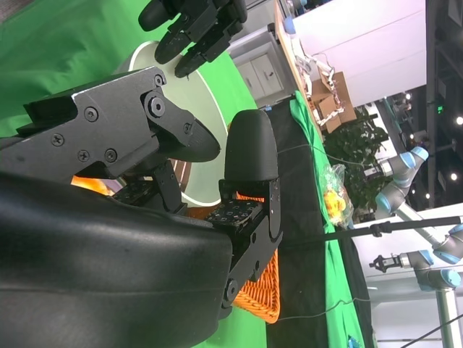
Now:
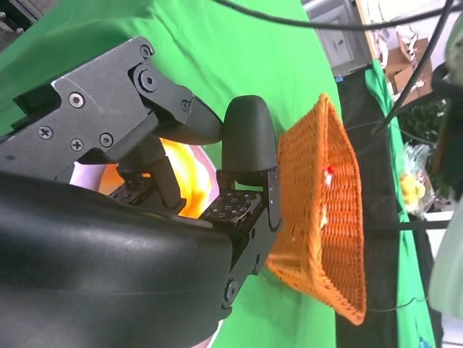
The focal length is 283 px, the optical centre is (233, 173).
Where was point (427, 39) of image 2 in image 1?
[343, 72]
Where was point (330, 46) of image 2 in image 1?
[262, 77]
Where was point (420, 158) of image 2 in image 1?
[339, 176]
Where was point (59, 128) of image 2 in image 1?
moved
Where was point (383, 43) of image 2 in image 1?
[306, 75]
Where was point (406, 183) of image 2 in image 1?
[329, 198]
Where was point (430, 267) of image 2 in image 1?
[357, 271]
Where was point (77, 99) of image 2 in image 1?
moved
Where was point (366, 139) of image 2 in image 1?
[293, 161]
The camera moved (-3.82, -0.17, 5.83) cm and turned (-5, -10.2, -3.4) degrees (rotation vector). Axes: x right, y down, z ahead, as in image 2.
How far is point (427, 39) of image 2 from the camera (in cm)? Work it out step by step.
Match in image 1: (343, 72)
Lens distortion: small
Without the rotation = (343, 72) rotated by (5, 10.2, 3.4) degrees = (419, 41)
Parallax in x = 419 - 427 = -8 px, too small to triangulate
Estimated depth ≈ 198.7 cm
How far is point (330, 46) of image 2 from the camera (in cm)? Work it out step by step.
Match in image 1: (262, 77)
Lens distortion: small
Without the rotation = (262, 77) rotated by (5, 10.2, 3.4) degrees = (323, 48)
Parallax in x = 323 - 330 = -7 px, too small to triangulate
Estimated depth ≈ 201.9 cm
